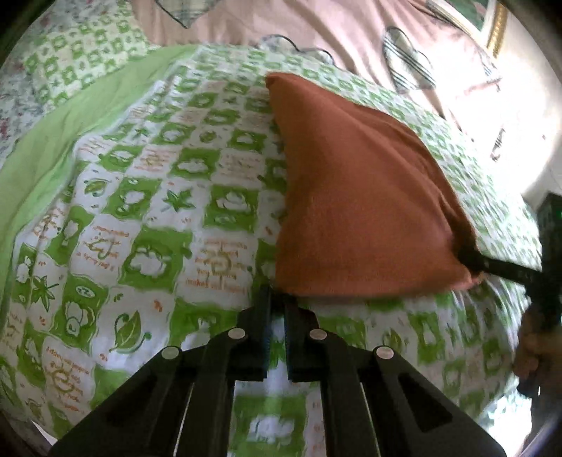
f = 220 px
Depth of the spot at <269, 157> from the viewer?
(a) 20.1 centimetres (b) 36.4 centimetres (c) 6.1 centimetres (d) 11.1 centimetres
a

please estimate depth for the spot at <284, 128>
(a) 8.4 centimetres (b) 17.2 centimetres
b

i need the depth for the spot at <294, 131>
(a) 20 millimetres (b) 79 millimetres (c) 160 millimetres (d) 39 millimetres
c

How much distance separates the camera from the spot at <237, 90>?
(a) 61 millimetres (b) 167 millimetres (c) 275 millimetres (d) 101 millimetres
c

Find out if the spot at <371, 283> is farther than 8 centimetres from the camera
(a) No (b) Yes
b

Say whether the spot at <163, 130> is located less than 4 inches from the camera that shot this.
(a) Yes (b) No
b

